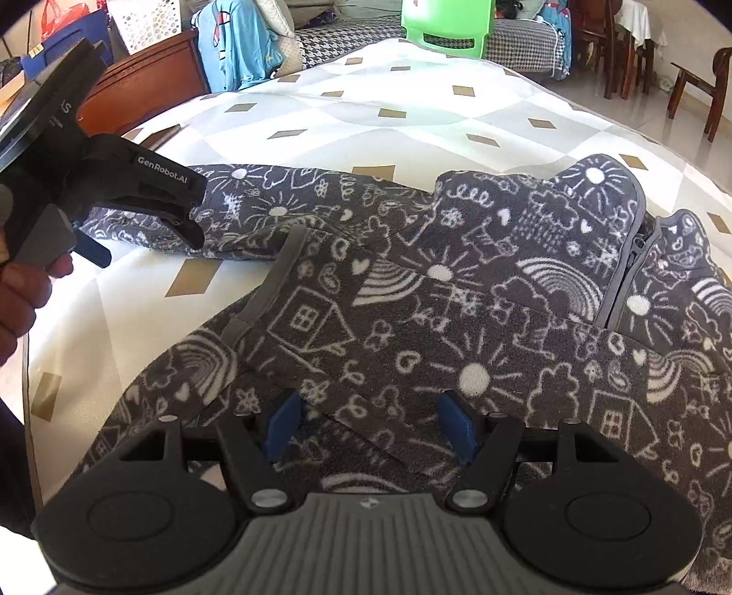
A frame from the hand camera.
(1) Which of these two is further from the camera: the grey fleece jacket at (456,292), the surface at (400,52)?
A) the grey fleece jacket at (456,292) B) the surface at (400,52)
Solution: B
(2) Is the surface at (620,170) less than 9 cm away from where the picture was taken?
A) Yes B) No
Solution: B
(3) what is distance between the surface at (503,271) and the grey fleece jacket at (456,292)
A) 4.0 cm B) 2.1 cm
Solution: A
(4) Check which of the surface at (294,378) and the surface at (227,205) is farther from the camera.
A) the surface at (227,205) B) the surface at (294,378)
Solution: A
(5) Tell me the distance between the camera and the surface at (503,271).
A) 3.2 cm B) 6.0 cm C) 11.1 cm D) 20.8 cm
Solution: D
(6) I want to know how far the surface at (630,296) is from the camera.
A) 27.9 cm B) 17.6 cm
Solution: B
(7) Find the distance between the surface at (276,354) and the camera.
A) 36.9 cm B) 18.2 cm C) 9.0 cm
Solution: B
